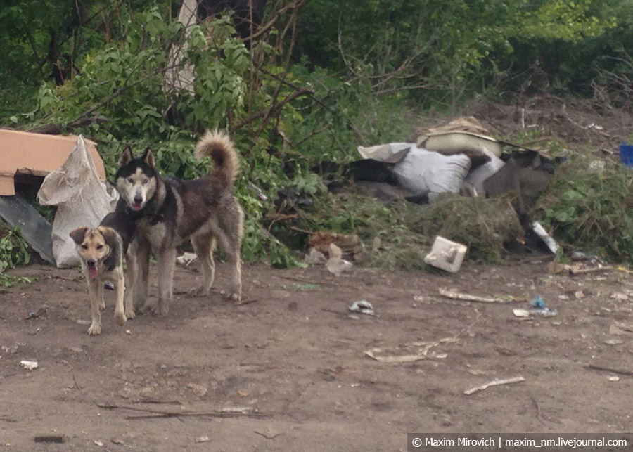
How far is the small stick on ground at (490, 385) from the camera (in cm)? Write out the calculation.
Opposite edges: (463, 392), (523, 377)
Actual size: about 39.9 cm
Apparent size = sqrt((523 - 463)^2 + (392 - 377)^2) = 62 px
Focal length: about 900 px
Depth = focal length * actual size / apparent size = 900 * 39.9 / 62 = 579.2 cm
